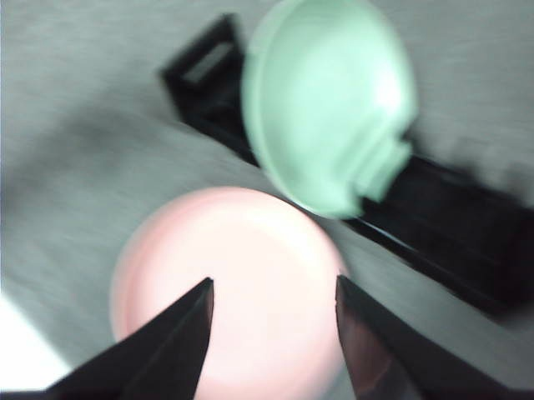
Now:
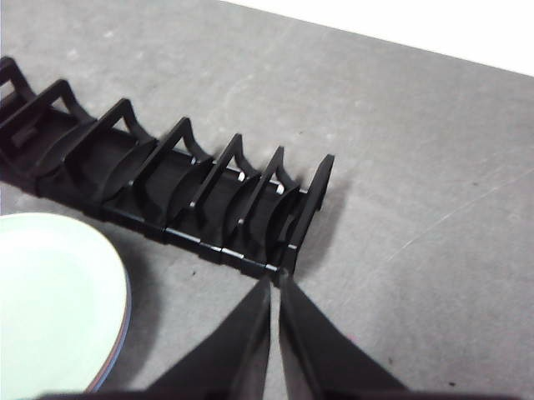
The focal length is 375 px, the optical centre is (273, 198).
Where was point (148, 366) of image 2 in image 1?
hidden
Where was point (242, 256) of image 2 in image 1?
[460, 279]
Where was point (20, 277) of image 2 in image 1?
[241, 249]
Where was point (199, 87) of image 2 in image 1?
[409, 54]
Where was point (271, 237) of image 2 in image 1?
[491, 264]
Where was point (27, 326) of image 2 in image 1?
[249, 297]
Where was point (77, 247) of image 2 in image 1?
[292, 230]
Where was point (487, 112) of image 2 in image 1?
out of view
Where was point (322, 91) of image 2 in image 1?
out of view
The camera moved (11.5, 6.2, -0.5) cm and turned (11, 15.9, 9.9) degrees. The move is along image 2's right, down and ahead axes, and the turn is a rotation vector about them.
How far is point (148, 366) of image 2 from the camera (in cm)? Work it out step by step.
Same point in image 1: hidden, so can't triangulate
Depth: about 31.5 cm
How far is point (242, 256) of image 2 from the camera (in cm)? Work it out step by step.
Same point in image 1: (460, 279)
Lens distortion: small
With the camera's turn undone = (460, 279) rotated by (-11, -15.9, -9.9) degrees = (366, 322)
Disparity in x = 366 - 242 = 124 px
Pixels from centre = 366 - 273 = 93 px
Depth = (focal length * move right - pixels from centre * move ahead) / disparity = (375 * 11.5 - 93 * (-0.5)) / 124 = (4312.5 - (-46.5)) / 124 = 4359 / 124 = 35.2 cm
